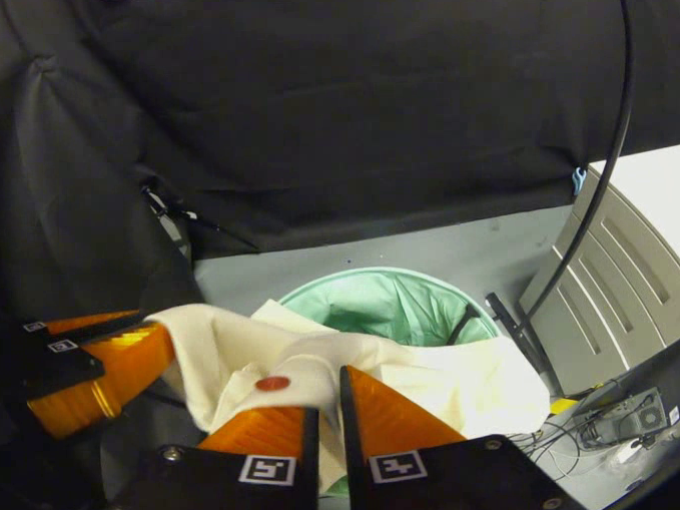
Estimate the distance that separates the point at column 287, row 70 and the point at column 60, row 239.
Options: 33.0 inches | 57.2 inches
33.0 inches
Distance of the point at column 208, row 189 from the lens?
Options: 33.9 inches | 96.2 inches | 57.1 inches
33.9 inches
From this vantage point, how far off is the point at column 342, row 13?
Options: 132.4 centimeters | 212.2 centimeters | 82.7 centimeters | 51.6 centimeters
51.6 centimeters
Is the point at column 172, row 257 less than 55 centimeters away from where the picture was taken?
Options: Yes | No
No
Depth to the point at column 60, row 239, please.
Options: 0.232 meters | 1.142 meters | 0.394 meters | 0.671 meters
0.671 meters
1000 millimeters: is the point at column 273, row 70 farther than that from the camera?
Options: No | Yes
No
